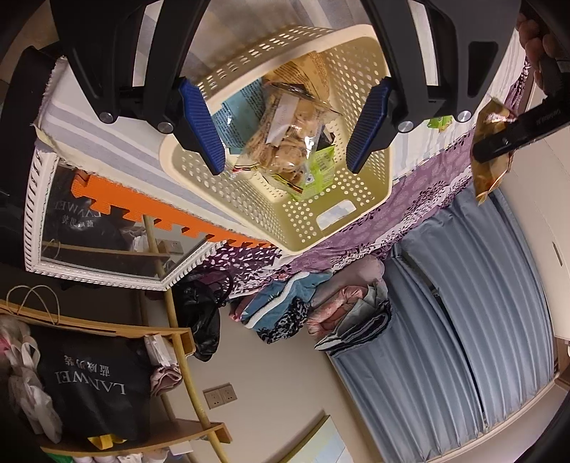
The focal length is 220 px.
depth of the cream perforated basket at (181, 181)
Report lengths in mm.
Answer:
~152 millimeters.
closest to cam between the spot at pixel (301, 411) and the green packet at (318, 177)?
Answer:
The green packet at (318, 177).
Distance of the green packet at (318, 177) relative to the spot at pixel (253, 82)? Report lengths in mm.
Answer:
~141 millimeters.
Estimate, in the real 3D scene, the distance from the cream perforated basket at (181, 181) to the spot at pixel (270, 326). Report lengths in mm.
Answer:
~1216 millimeters.
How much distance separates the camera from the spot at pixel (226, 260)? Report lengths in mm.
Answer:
~743 millimeters.
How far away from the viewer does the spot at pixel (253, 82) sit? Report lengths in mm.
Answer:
~168 millimeters.
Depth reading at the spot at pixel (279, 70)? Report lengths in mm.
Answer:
~171 millimeters.
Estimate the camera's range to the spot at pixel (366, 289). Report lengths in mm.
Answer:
~1289 millimeters.
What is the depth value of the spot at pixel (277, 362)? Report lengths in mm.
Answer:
~1176 millimeters.
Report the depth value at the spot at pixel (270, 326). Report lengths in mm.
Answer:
~1203 millimeters.
